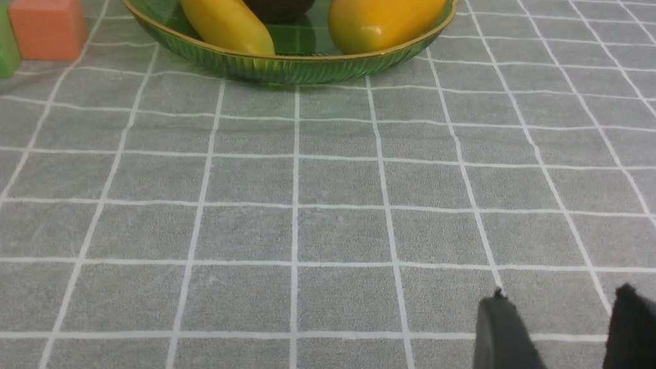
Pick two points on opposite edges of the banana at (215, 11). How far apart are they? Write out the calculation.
True size ≈ 3.9 cm
Opposite edges: (191, 23), (242, 0)
Size in pixels = sqrt((242 - 191)^2 + (23 - 0)^2) = 56 px
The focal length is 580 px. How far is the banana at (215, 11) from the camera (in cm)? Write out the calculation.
Distance from the camera = focal length * true size / size in pixels = 580 * 3.9 / 56 = 40.4 cm
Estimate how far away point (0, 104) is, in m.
0.346
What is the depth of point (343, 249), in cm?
28.5
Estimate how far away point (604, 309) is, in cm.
27.1
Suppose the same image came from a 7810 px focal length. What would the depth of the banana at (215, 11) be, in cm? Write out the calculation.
Distance from the camera = focal length * true size / size in pixels = 7810 * 3.9 / 56 = 543.9 cm
